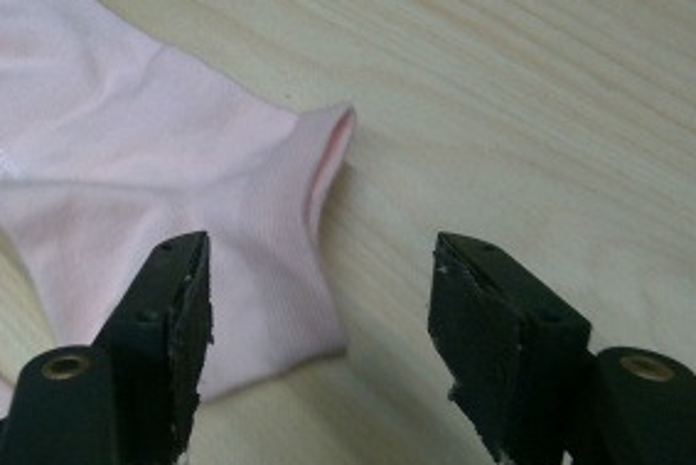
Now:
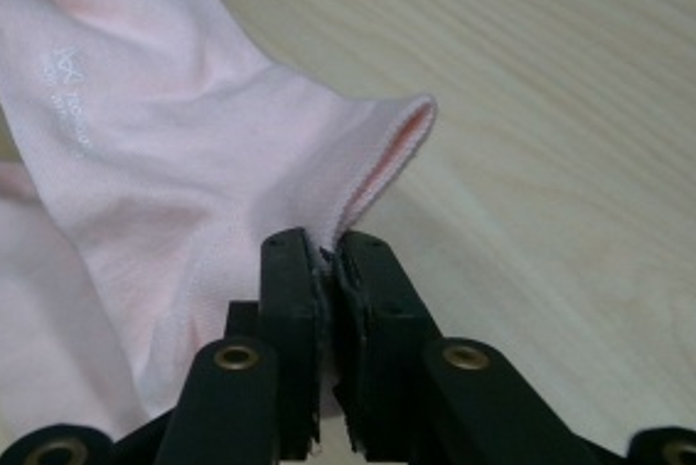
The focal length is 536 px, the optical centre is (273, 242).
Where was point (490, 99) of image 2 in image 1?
[375, 34]
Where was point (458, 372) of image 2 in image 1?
on the gripper
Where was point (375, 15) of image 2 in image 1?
out of view
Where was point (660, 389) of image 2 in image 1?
hidden
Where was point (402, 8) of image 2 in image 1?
out of view
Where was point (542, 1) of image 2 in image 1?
out of view
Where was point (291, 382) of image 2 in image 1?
on the gripper
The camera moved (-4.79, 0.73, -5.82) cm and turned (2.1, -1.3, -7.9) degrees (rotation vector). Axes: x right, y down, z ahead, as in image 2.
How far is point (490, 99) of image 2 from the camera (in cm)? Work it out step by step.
Match in image 1: (375, 34)
Lens distortion: small
Without the rotation = (375, 34) rotated by (-2.1, 1.3, 7.9) degrees = (412, 72)
Disparity in x = 412 - 490 = -78 px
Pixels from centre = 412 - 273 = 139 px
Depth = (focal length * move right - pixels from centre * move ahead) / disparity = (536 * (-4.79) - 139 * (-5.82)) / (-78) = (-2567.44 - (-808.98)) / (-78) = -1758.46 / (-78) = 22.5 cm
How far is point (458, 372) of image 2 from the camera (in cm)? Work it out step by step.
Match in image 1: it moves with the camera, so can't triangulate
Estimated depth ~ 6.7 cm
